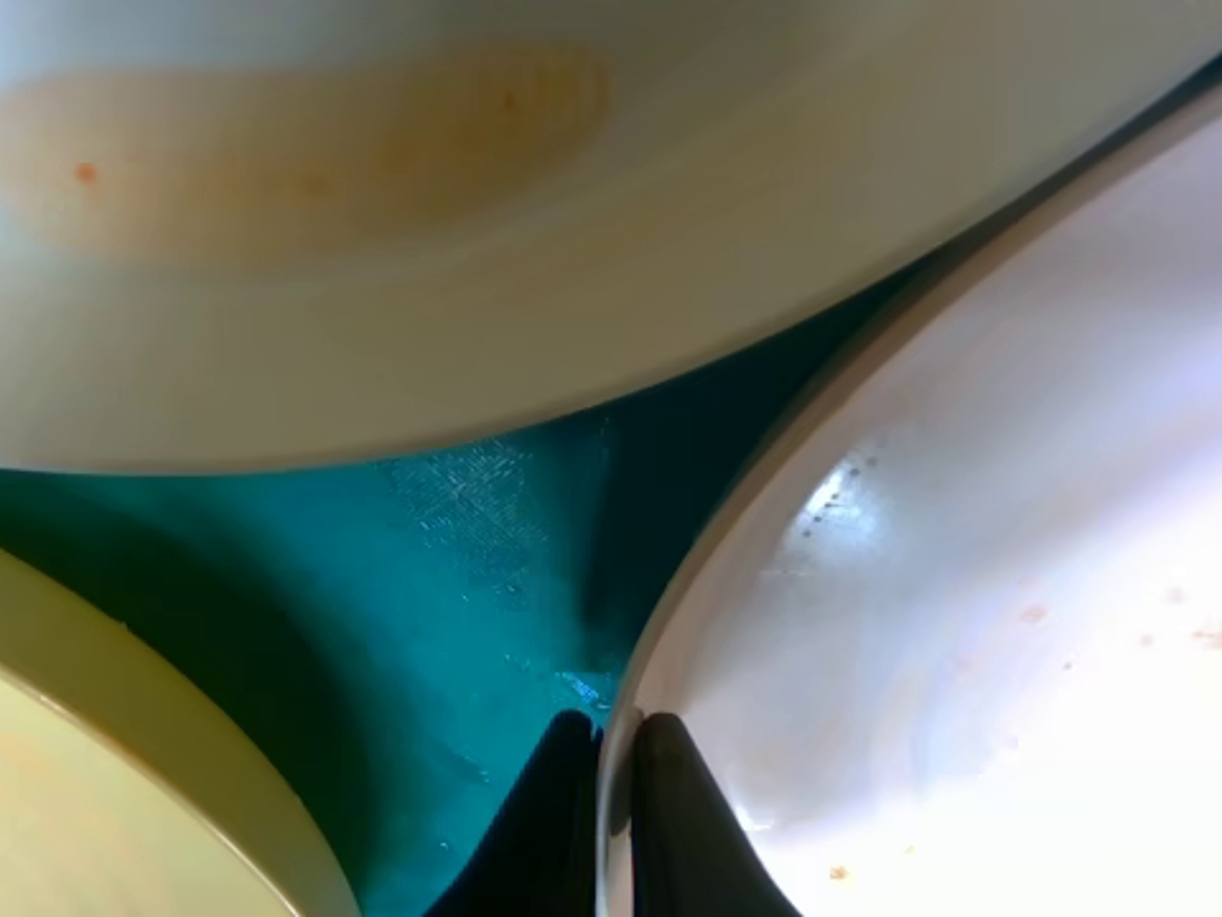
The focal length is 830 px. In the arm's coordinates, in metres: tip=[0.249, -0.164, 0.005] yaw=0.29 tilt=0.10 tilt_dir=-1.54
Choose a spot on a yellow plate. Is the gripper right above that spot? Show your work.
Yellow plate: at (31, 780)
Spot straight below the gripper: (610, 672)
Gap right in the image ≈ -0.079 m
Gap up in the image ≈ -0.018 m
Image right, in the arm's axes = (cos(yaw), sin(yaw)) = (cos(0.29), sin(0.29)) = (0.958, 0.286)
Image up, in the arm's axes = (-sin(yaw), cos(yaw)) = (-0.286, 0.958)
Move = gap right * image right + gap up * image up = -0.079 * (0.958, 0.286) + (-0.018) * (-0.286, 0.958) = (-0.071, -0.040) m
New position = tip + move = (0.249, -0.164) + (-0.071, -0.040) = (0.178, -0.204) m
Length of the move = sqrt((-0.071)^2 + (-0.040)^2) = 0.081 m
Lined up (within 0.02 m)? 0.081 >= 0.02, so no
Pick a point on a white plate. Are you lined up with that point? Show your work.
White plate: at (217, 233)
Spot straight below the gripper: (610, 672)
Gap right in the image ≈ -0.035 m
Gap up in the image ≈ 0.057 m
Image right, in the arm's axes = (cos(yaw), sin(yaw)) = (cos(0.29), sin(0.29)) = (0.958, 0.286)
Image up, in the arm's axes = (-sin(yaw), cos(yaw)) = (-0.286, 0.958)
Move = gap right * image right + gap up * image up = -0.035 * (0.958, 0.286) + 0.057 * (-0.286, 0.958) = (-0.050, 0.045) m
New position = tip + move = (0.249, -0.164) + (-0.050, 0.045) = (0.199, -0.119) m
Length of the move = sqrt((-0.050)^2 + 0.045^2) = 0.067 m
Lined up (within 0.02 m)? 0.067 >= 0.02, so no
